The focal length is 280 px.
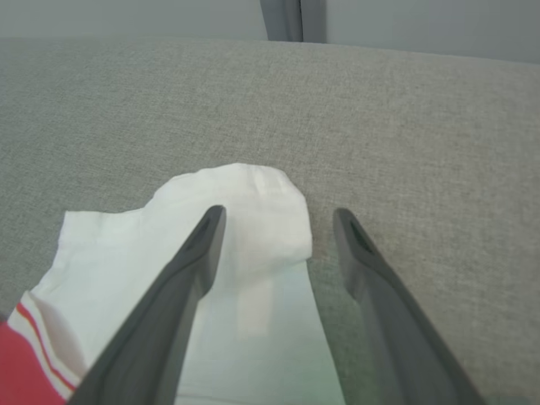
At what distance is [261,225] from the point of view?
126mm

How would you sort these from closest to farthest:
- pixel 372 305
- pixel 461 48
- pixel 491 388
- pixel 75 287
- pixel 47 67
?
pixel 372 305, pixel 491 388, pixel 75 287, pixel 47 67, pixel 461 48

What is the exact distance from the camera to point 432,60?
17.9 cm

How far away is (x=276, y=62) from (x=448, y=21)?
359 millimetres

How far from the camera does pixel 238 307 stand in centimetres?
12.1

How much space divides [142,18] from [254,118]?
1.904 ft

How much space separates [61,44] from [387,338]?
359mm

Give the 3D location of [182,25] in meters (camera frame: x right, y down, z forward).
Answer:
(-0.177, -0.359, 0.559)

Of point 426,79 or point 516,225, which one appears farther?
point 426,79

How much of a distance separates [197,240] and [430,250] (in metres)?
0.10

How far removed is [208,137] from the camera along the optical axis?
17.2 centimetres

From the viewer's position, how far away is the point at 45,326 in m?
0.13

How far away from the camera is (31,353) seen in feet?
0.41

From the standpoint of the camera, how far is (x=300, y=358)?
112 millimetres

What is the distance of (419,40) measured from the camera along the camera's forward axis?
1.408 ft

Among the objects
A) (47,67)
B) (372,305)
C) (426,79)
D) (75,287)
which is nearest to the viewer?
(372,305)

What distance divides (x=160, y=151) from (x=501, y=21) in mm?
487

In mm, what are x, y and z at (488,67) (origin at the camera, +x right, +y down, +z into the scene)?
(143, -88, 169)

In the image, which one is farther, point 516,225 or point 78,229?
point 78,229

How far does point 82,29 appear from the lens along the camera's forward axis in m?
0.64

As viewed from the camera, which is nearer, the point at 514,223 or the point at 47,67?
the point at 514,223

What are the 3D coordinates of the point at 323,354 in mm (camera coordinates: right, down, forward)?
(22, 62, 112)

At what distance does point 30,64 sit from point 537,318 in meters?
0.41
